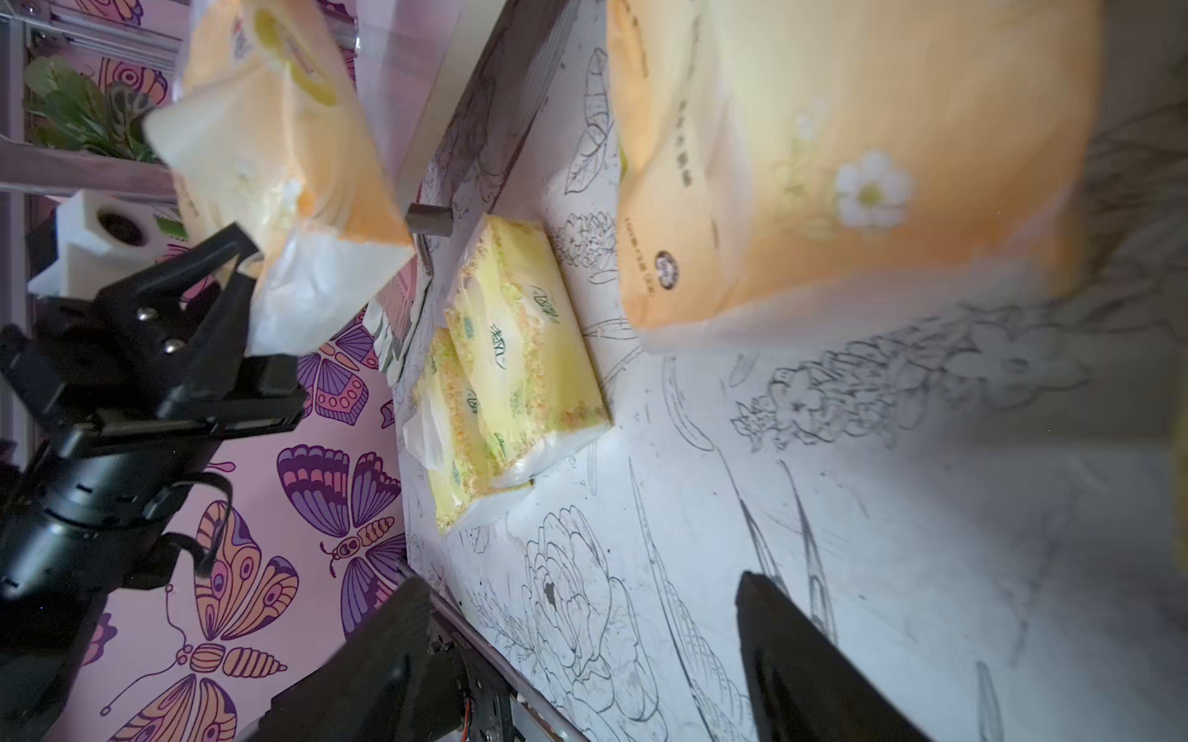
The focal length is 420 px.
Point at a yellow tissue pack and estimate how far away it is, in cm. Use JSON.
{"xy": [509, 315], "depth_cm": 22.4}
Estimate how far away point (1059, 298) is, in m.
0.09
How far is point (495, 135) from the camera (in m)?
0.31
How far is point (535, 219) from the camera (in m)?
0.27
